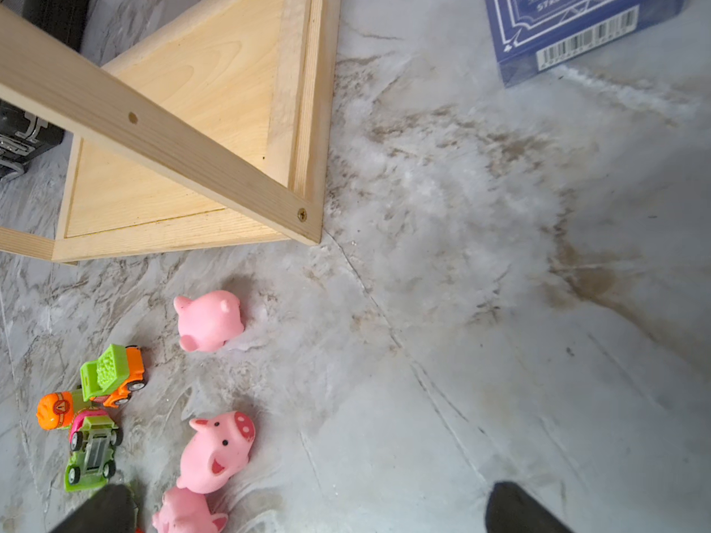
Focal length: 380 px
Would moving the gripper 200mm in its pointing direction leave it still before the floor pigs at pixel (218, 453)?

no

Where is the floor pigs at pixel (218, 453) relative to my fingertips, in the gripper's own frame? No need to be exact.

Shift 5cm left, 8cm down and 8cm forward.

